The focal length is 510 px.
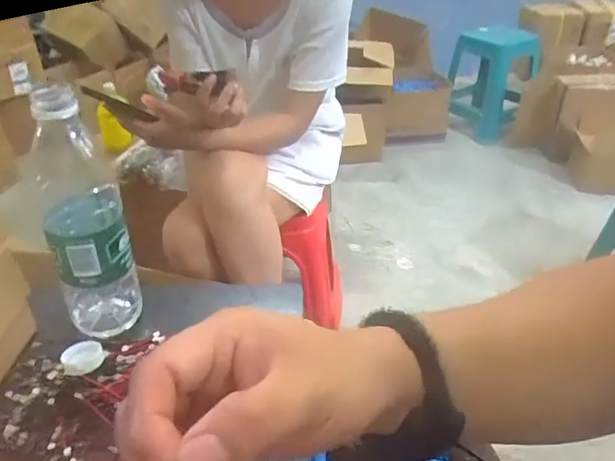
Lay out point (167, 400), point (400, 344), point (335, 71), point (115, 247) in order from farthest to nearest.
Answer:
1. point (335, 71)
2. point (115, 247)
3. point (400, 344)
4. point (167, 400)

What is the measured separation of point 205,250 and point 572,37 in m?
2.368

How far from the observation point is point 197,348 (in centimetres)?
19.9

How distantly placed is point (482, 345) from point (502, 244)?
149.3 centimetres

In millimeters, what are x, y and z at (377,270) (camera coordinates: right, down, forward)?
(228, 130, 1673)

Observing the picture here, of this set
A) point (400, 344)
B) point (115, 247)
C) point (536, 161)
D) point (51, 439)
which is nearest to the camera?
point (400, 344)

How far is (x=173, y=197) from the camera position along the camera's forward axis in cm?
140.0

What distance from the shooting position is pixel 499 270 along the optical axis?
5.490 ft

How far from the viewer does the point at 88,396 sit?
40.7 cm

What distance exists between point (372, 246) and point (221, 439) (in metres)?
1.524

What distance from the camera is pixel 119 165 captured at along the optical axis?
133.3 centimetres

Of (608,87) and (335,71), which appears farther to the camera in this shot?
(608,87)

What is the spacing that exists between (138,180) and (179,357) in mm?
1257

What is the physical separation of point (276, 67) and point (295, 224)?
339 mm

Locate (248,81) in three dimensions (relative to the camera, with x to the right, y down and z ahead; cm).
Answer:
(-11.7, -29.4, 100.7)

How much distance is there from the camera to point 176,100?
762 mm

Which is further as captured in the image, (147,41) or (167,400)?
(147,41)

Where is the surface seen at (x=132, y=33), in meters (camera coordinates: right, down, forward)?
(-0.793, -0.890, 2.309)

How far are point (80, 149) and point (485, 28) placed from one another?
2423mm

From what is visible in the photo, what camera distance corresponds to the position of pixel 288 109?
102.6 cm

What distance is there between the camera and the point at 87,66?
2.248 m

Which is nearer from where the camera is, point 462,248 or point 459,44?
point 462,248

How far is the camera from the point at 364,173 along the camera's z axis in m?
1.914
